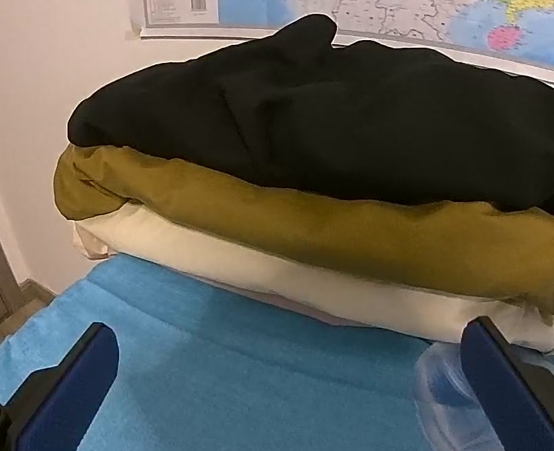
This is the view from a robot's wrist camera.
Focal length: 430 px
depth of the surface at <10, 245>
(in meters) The camera is 1.234m from the surface at <10, 245>.
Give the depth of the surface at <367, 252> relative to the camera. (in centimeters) The surface at <367, 252> sits about 25.3cm away.
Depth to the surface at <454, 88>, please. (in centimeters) 25.3cm or so.
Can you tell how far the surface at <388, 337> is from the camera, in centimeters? Roughly 29.8cm from the viewpoint.
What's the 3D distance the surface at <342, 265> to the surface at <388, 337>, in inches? About 3.2in.
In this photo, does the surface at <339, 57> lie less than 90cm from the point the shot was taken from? Yes.
